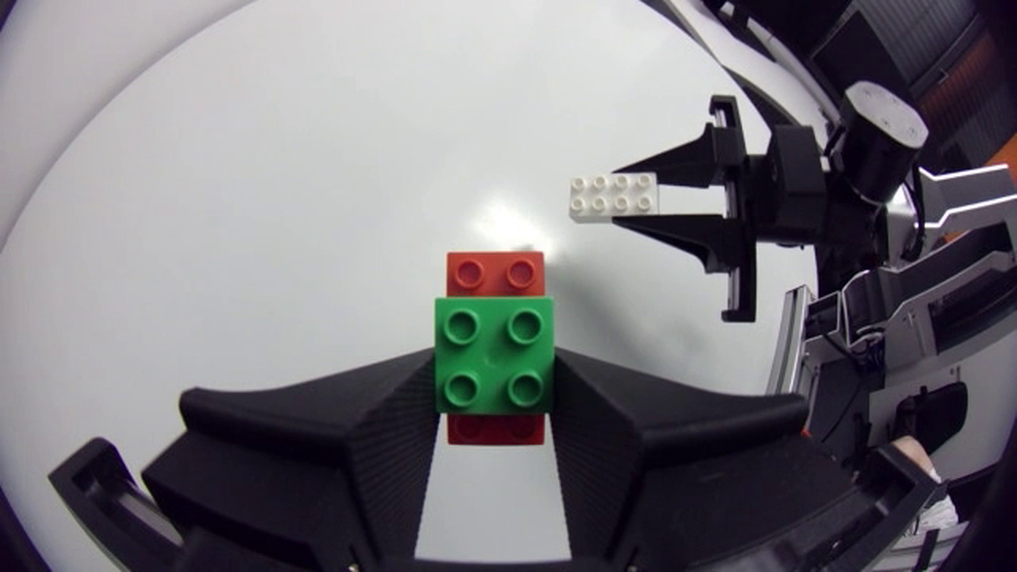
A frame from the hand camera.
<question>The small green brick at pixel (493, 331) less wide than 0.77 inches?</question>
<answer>No.</answer>
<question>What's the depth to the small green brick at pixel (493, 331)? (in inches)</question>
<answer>3.9</answer>
